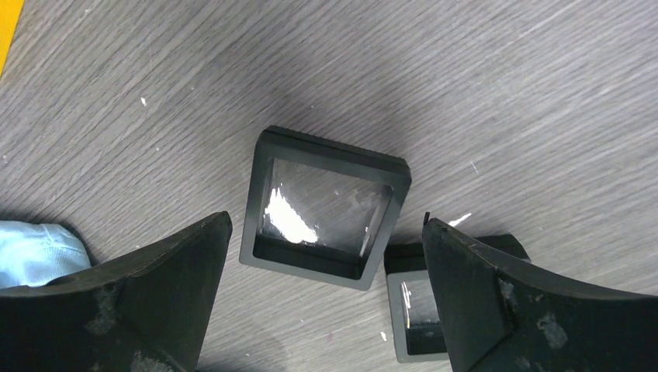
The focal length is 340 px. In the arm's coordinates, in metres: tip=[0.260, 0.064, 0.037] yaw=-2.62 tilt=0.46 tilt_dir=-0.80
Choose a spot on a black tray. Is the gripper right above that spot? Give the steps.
Black tray: at (332, 152)
Spot straight below the gripper: (330, 201)
Gap right in the image ≈ 0.002 m
Gap up in the image ≈ 0.030 m
Image right, in the arm's axes = (cos(yaw), sin(yaw)) = (cos(-2.62), sin(-2.62)) = (-0.867, -0.498)
Image up, in the arm's axes = (-sin(yaw), cos(yaw)) = (0.498, -0.867)
Move = gap right · image right + gap up · image up = 0.002 · (-0.867, -0.498) + 0.030 · (0.498, -0.867) = (0.013, -0.027) m
Target = tip + move = (0.260, 0.064) + (0.013, -0.027) = (0.273, 0.037) m
Distance to move = √(0.013² + (-0.027)²) = 0.030 m
Lined up (within 0.02 m)? 0.030 ≥ 0.02, so no
